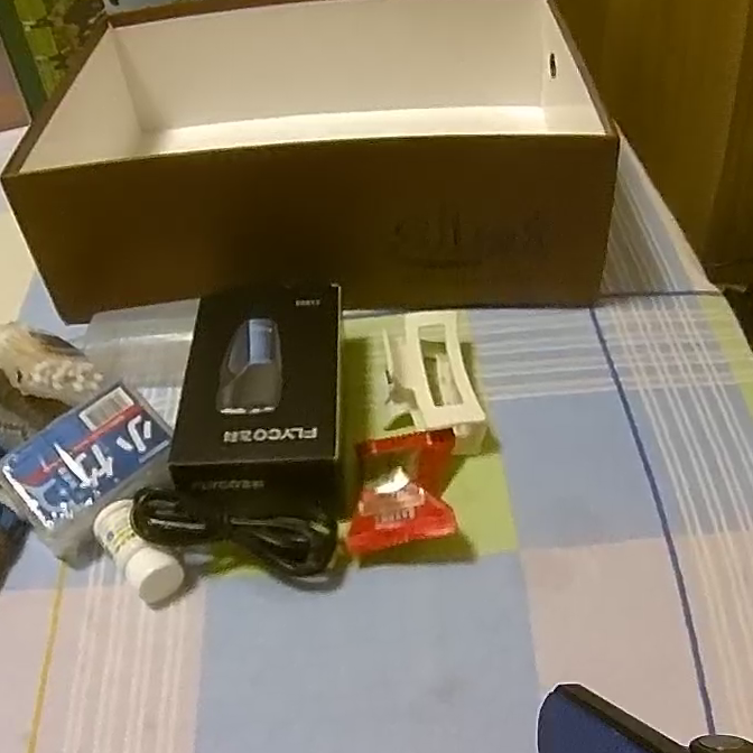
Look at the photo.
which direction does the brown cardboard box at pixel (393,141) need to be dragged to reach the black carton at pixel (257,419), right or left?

Left.

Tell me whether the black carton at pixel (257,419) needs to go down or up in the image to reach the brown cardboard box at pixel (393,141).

Up.

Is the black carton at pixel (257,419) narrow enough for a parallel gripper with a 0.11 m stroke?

Yep.

